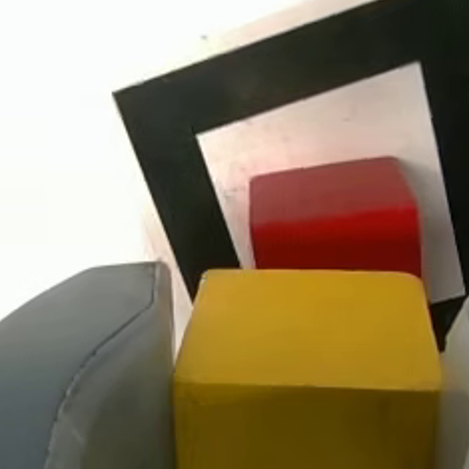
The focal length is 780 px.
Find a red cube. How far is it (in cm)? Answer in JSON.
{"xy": [346, 216], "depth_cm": 18.3}
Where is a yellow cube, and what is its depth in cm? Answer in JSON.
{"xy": [306, 382], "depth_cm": 11.2}
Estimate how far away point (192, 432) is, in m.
0.12
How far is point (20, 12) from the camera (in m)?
0.20
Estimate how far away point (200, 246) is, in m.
0.23
